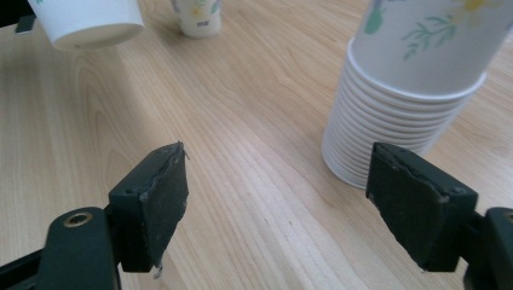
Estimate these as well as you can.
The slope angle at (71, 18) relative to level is 49°.
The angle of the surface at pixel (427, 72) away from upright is 7°.
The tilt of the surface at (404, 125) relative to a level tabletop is 90°.
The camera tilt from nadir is 37°.
